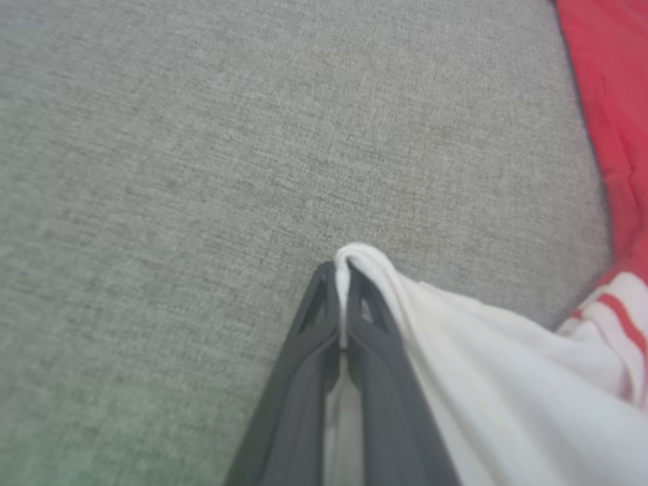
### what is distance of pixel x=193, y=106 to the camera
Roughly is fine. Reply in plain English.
Somewhere near 5 inches.

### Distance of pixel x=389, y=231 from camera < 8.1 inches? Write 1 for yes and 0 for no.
1

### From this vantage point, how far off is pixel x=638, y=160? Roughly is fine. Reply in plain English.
5 inches, roughly.

